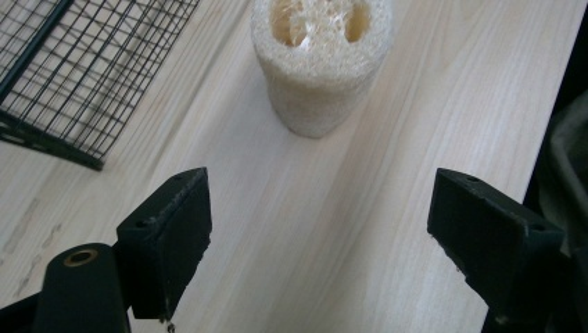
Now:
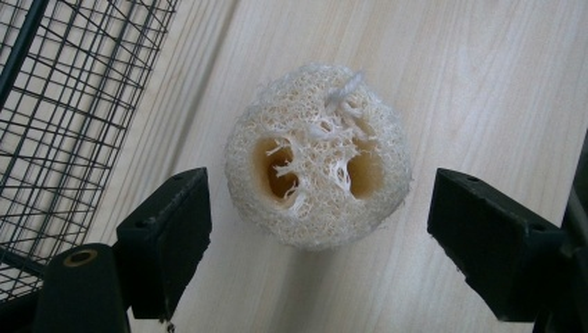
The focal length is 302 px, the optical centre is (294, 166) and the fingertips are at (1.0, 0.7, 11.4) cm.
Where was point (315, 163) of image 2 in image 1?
[319, 12]
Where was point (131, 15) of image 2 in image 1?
out of view
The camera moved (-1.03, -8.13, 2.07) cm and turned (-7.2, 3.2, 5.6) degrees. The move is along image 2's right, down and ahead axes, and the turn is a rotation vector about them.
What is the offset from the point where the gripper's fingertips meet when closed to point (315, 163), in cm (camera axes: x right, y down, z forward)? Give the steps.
In image 1: (319, 12)
Lens distortion: small
Corrected for the turn = (319, 12) rotated by (7.2, -3.2, -5.6) degrees = (285, -40)
Disparity in y = -40 - 163 = -203 px
Pixels from centre = -40 - 166 = -206 px
Depth = (focal length * move down - pixels from centre * move ahead) / disparity = (302 * (-8.13) - (-206) * 2.07) / (-203) = (-2455.26 - (-426.42)) / (-203) = -2028.84 / (-203) = 10.0 cm
Right of the camera = (x - centre x) * depth / focal length = (315 - 294) * 10.0 / 302 = 0.7 cm
Down from the camera = (y - centre y) * depth / focal length = (163 - 166) * 10.0 / 302 = -0.1 cm
From the fingertips = (right, down, depth) - fingertips = (0.7, -0.1, 10.0) - (1.0, 0.7, 11.4) = (-0.3, -0.8, -1.4) cm
Between the fingers? maybe
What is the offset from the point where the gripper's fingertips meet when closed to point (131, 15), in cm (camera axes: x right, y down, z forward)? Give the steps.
In image 1: out of view, so can't triangulate
Depth: about 19.2 cm
Right of the camera: about -10.5 cm
Down from the camera: about -9.7 cm
From the fingertips = (right, down, depth) - fingertips = (-10.5, -9.7, 19.2) - (1.0, 0.7, 11.4) = (-11.5, -10.4, 7.8) cm
Between the fingers? no
